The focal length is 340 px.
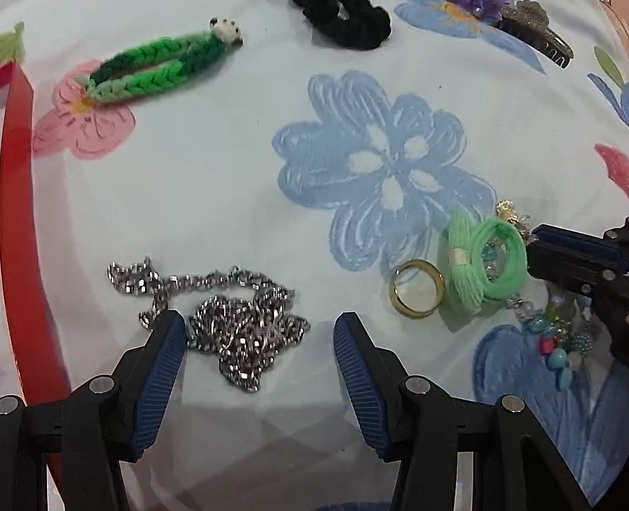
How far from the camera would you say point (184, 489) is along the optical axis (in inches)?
3.63

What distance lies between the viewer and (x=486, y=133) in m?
0.176

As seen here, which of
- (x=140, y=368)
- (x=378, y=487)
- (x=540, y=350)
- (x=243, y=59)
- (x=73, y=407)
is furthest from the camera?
(x=243, y=59)

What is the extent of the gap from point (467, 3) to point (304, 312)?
326mm

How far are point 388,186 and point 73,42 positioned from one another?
21.7cm

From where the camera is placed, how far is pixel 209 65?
156 mm

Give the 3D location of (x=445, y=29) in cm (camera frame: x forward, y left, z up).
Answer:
(20.8, -10.9, 16.9)

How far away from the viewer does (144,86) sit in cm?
13.8

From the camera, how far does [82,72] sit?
0.147m

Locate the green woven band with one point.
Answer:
[159,68]

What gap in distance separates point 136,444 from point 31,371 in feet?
0.172

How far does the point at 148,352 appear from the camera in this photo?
0.282ft

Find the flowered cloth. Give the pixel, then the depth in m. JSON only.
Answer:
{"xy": [220, 179], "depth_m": 0.137}

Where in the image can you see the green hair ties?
[489, 262]

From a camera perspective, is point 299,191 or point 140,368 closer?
point 140,368

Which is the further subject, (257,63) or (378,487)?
(257,63)

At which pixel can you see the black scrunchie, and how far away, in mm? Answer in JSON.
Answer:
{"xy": [336, 5], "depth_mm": 167}

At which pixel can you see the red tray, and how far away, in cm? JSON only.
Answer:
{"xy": [18, 179], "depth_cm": 10.8}

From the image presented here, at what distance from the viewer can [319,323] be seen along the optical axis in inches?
4.91

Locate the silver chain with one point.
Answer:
(237, 318)

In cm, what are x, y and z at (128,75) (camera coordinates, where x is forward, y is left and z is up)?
(14.4, 9.6, 9.7)

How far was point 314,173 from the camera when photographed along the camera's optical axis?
5.74 inches

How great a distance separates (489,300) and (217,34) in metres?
0.184
